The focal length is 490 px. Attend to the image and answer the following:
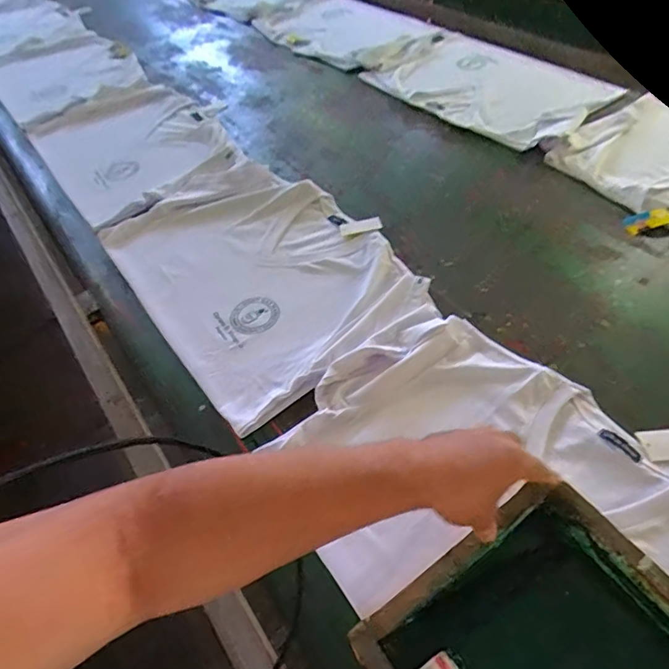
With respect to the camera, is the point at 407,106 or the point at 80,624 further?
the point at 407,106

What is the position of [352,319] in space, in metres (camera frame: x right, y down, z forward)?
(0.026, -0.022, 0.703)

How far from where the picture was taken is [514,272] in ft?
2.456

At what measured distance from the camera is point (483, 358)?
2.118 feet

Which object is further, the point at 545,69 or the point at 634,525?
the point at 545,69

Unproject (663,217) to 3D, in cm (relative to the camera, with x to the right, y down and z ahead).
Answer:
(52.7, -18.8, 78.4)

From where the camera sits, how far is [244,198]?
3.002ft

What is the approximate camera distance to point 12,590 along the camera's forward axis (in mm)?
247

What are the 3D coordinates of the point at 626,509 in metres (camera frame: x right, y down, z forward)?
(0.307, 0.185, 0.515)

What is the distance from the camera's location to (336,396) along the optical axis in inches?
24.81

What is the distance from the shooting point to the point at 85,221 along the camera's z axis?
0.931m

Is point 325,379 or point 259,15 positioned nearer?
point 325,379

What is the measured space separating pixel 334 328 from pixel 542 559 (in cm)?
37.7

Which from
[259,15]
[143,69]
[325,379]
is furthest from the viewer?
[259,15]

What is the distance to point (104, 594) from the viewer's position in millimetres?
283

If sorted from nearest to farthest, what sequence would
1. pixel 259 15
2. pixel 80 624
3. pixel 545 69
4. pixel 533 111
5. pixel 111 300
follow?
pixel 80 624 → pixel 111 300 → pixel 533 111 → pixel 545 69 → pixel 259 15

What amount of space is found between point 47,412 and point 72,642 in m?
1.296

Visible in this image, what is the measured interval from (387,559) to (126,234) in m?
0.700

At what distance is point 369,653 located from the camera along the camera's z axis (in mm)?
437

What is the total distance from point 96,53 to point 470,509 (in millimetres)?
1449

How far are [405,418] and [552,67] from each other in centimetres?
97.8

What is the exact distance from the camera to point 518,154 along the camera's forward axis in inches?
36.76

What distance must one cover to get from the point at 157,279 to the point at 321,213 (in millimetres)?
303
